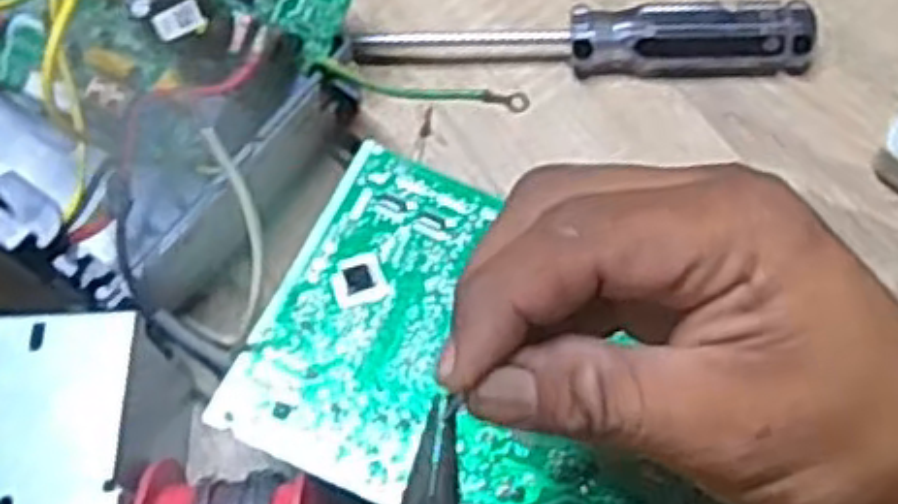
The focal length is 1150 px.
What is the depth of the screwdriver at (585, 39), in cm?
48.9
